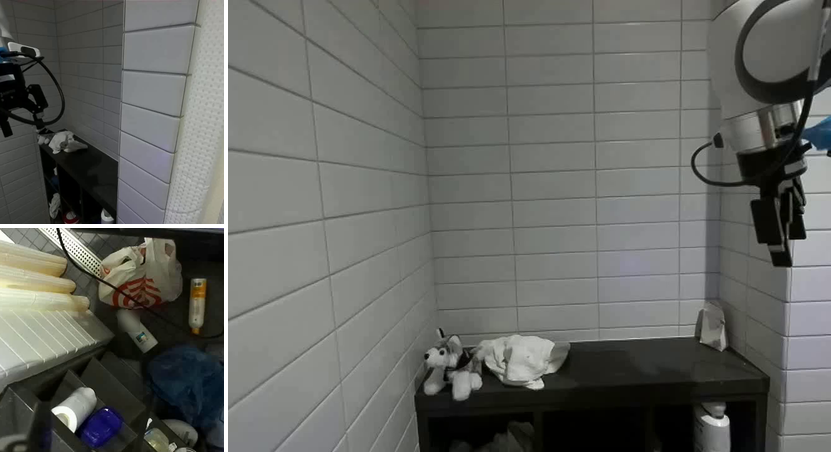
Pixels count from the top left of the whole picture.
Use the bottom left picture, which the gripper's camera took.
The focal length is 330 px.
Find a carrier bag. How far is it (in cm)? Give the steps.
Pixel: (140, 277)
Edges: (104, 281), (181, 265)
Span in pixels = sqrt((181 - 104)^2 + (281 - 265)^2) = 79 px
Real span ≈ 26.7 cm
Depth = focal length * real span / span in pixels = 330 * 26.7 / 79 = 111.5 cm
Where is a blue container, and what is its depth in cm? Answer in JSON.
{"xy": [101, 427], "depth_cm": 82.0}
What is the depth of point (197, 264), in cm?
122.2
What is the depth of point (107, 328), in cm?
140.0
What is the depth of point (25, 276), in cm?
93.8
